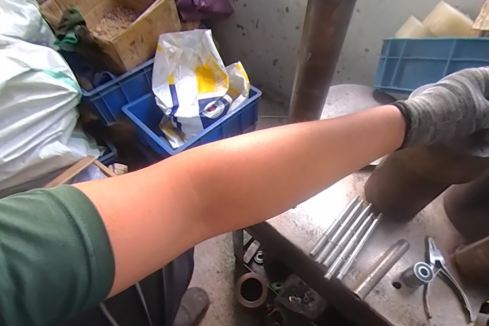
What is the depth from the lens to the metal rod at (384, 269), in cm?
47.1
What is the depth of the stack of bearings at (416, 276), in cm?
45.5
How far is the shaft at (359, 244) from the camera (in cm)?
49.9
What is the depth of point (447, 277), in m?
0.46
